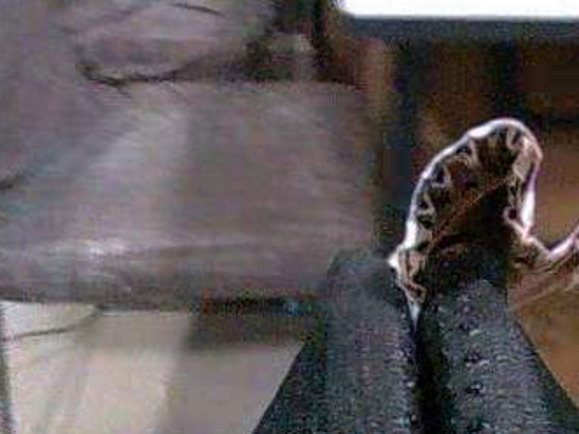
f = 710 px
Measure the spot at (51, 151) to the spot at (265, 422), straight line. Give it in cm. Approx. 86.1 centimetres.
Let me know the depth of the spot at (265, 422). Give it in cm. Approx. 6.7 centimetres.
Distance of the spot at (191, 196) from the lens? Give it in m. Approx. 0.796 metres.
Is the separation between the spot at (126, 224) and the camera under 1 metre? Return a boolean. True
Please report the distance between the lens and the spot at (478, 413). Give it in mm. Approx. 63 millimetres.
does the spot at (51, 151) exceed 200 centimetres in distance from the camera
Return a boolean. False
